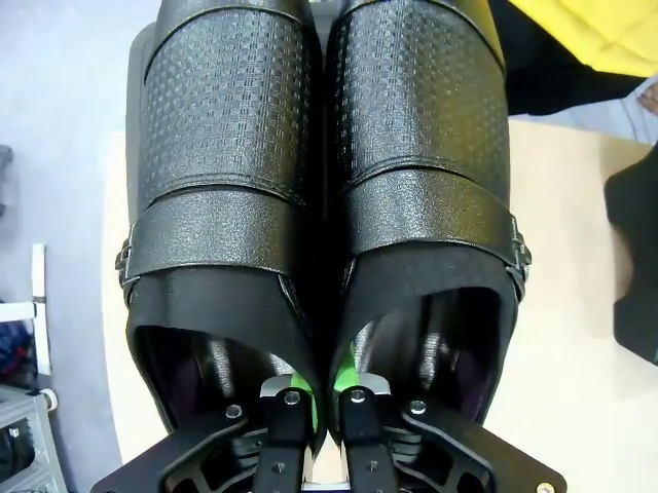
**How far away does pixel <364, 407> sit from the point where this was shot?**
About 10.0 cm.

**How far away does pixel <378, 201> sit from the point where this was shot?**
About 10.8 cm.

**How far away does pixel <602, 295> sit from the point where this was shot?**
About 29.4 cm.

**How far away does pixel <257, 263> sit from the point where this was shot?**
About 10.0 cm.

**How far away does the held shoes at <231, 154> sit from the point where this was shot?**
About 10.7 cm.

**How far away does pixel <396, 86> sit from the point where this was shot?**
About 11.0 cm.

